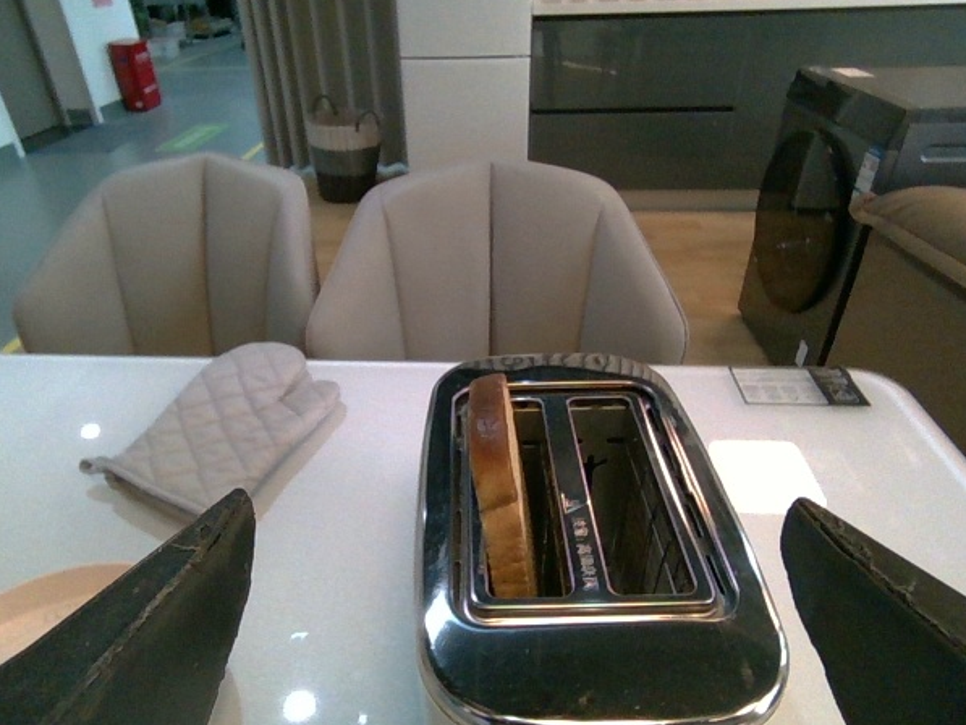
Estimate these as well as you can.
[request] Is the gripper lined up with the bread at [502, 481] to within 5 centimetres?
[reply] No.
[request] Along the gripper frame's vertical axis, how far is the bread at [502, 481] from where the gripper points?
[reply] Down by 11.2 centimetres.
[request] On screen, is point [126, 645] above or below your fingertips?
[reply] Below.
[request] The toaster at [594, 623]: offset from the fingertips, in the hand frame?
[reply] Right by 4.3 centimetres; down by 14.4 centimetres; forward by 9.5 centimetres.
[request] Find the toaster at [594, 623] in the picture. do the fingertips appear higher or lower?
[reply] Higher.
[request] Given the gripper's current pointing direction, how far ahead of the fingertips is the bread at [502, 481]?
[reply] About 14.5 centimetres.
